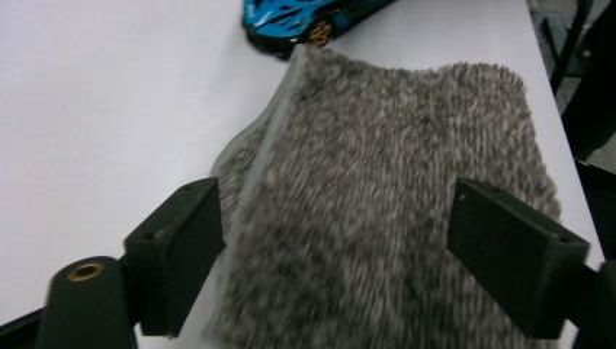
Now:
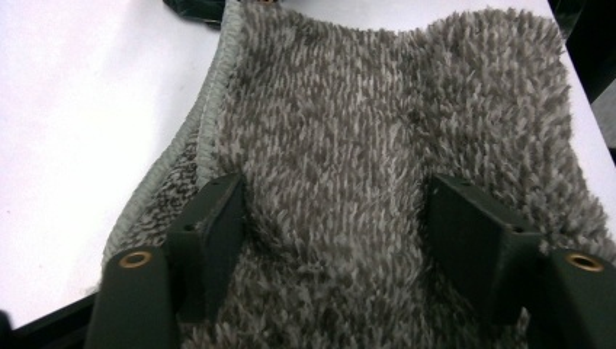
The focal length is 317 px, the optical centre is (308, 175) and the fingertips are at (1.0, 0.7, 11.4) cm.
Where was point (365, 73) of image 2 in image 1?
[387, 97]
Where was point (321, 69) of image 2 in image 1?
[357, 94]
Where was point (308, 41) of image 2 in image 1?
[349, 75]
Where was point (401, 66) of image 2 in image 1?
[416, 90]
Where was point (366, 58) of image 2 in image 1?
[389, 87]
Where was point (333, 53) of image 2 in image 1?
[366, 83]
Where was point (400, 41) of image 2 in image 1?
[415, 75]
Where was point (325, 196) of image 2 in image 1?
[354, 177]
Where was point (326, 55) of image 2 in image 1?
[360, 85]
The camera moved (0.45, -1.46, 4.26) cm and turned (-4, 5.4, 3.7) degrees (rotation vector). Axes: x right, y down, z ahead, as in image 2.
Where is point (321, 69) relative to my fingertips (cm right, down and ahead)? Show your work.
Match in image 1: (357, 94)
Lens distortion: small
Corrected for the turn = (357, 94) rotated by (4, -5.4, -3.7) degrees = (321, 69)
Disparity in x = 321 - 321 = 0 px, too small to triangulate
Estimated depth ≈ 10.6 cm
Right of the camera = (x - centre x) × depth / focal length = (321 - 308) × 10.6 / 317 = 0.4 cm
Down from the camera = (y - centre y) × depth / focal length = (69 - 175) × 10.6 / 317 = -3.5 cm
Offset = (right, down, depth) - fingertips = (0.4, -3.5, 10.6) - (1.0, 0.7, 11.4) = (-0.6, -4.2, -0.8) cm
Would closing now pinch that exact spot? no
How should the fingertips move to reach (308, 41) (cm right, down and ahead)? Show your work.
Match in image 1: (349, 75)
Lens distortion: small
Corrected for the turn = (349, 75) rotated by (4, -5.4, -3.7) degrees = (312, 49)
Disparity in y = 49 - 41 = 8 px, too small to triangulate
Estimated depth ≈ 10.9 cm
Right of the camera = (x - centre x) × depth / focal length = (308 - 308) × 10.9 / 317 = 0.0 cm
Down from the camera = (y - centre y) × depth / focal length = (41 - 175) × 10.9 / 317 = -4.6 cm
Offset = (right, down, depth) - fingertips = (0.0, -4.6, 10.9) - (1.0, 0.7, 11.4) = (-1.0, -5.3, -0.5) cm
Would closing now pinch that exact spot? no
